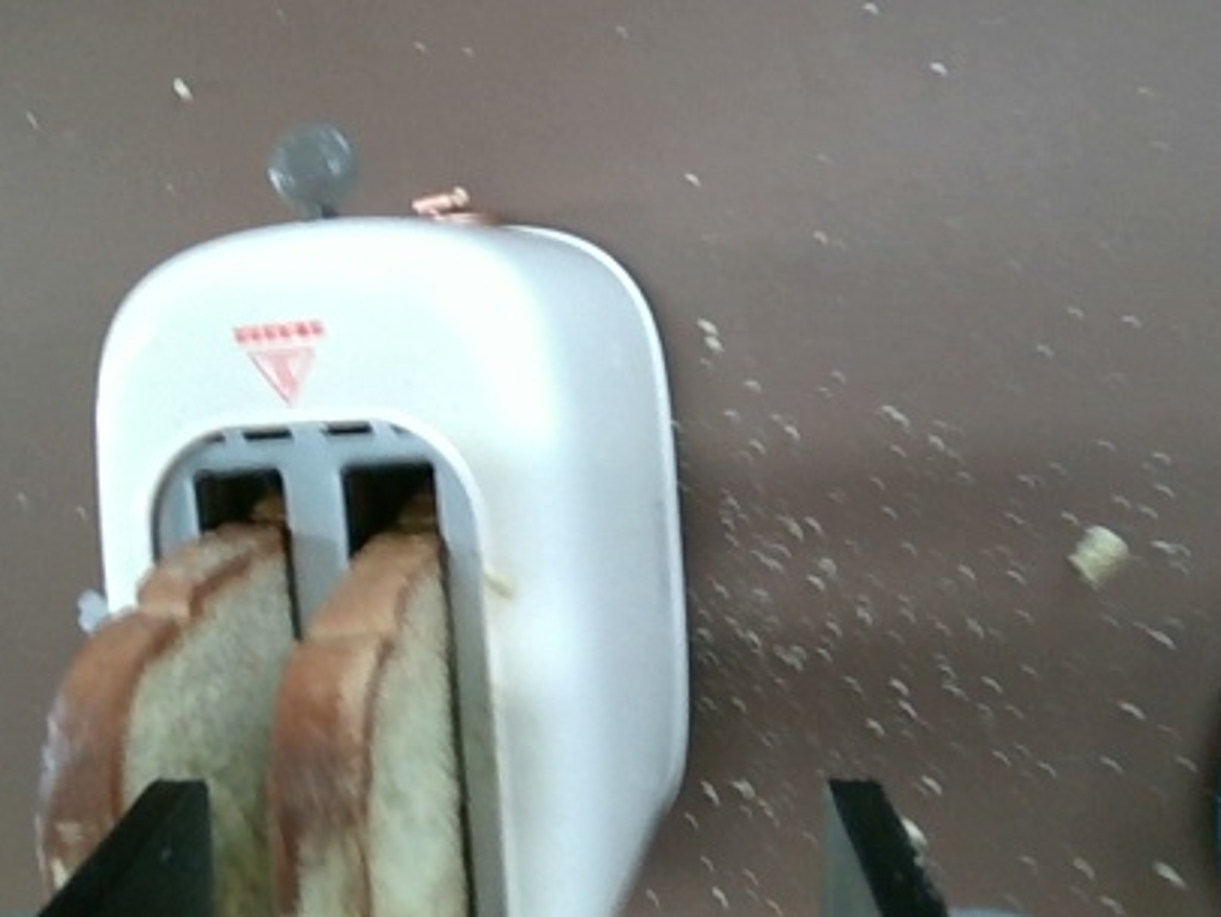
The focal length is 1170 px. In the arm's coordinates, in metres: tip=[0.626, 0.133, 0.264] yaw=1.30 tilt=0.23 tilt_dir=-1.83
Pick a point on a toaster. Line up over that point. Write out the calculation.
Toaster: at (554, 512)
Where the gripper would land: (731, 474)
Error right in the image ≈ -0.025 m
Error up in the image ≈ 0.017 m (measured in the arm's xy plane; from this camera angle, the point appears below the landing spot)
Image right, in the arm's axes = (cos(yaw), sin(yaw)) = (cos(1.30), sin(1.30)) = (0.267, 0.964)
Image up, in the arm's axes = (-sin(yaw), cos(yaw)) = (-0.964, 0.267)
Move = error right × image right + error up × image up = -0.025 × (0.267, 0.964) + 0.017 × (-0.964, 0.267) = (-0.023, -0.020) m
New position = tip + move = (0.626, 0.133) + (-0.023, -0.020) = (0.603, 0.113) m
Length of the move = √((-0.023)² + (-0.020)²) = 0.030 m
Lined up before the move (within 0.02 m)? 0.030 ≥ 0.02, so no
